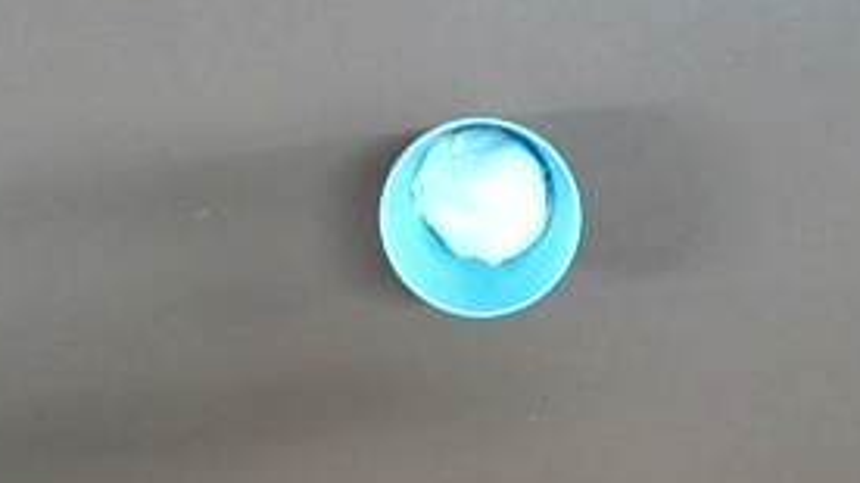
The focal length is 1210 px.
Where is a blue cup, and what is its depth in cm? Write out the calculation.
Pixel: (468, 288)
Edges: (381, 218), (581, 218)
Size in the image = 581 - 381 = 200 px
Real size ≈ 8.5 cm
Distance from the camera = focal length · real size / size in the image = 1210 · 8.5 / 200 = 51.4 cm
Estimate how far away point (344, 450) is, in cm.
57.0
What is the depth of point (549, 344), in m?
0.552
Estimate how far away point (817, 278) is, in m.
0.538
